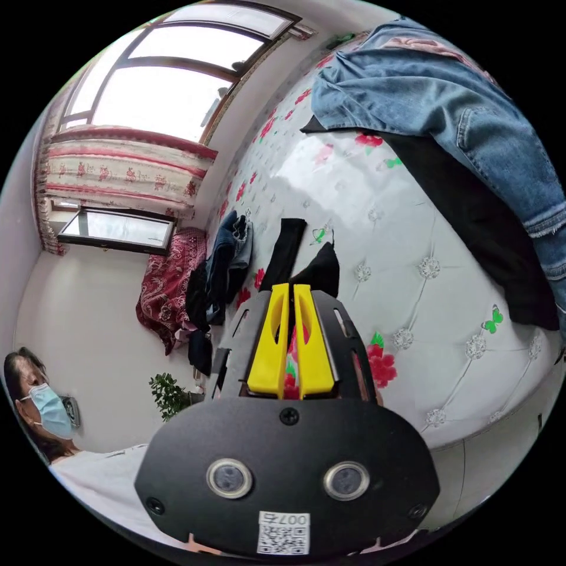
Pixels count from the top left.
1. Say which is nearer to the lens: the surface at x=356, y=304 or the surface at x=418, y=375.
The surface at x=418, y=375 is closer.
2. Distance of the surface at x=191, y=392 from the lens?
About 1.065 metres from the camera.
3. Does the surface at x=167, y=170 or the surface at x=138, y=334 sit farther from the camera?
The surface at x=138, y=334 is further away.
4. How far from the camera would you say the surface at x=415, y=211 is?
0.240 metres from the camera.
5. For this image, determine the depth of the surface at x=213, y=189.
Depth: 1.588 metres.
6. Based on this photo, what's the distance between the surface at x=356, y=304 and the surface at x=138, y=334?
~2.127 metres
